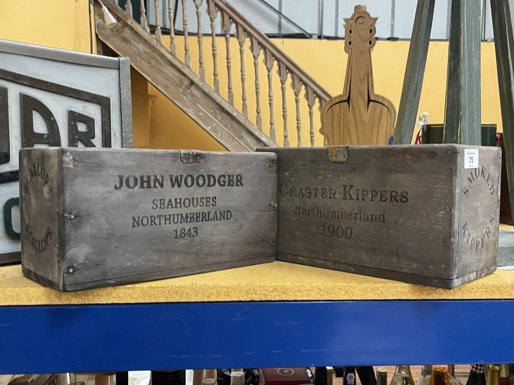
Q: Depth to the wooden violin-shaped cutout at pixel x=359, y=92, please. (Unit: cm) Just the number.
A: 133.9
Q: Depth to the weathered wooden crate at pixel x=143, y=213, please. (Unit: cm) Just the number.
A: 112.0
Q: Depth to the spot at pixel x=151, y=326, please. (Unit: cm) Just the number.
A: 112.6
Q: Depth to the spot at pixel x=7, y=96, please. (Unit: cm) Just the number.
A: 118.7
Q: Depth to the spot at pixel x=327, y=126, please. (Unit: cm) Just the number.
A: 138.2
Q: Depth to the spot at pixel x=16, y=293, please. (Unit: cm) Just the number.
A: 109.6
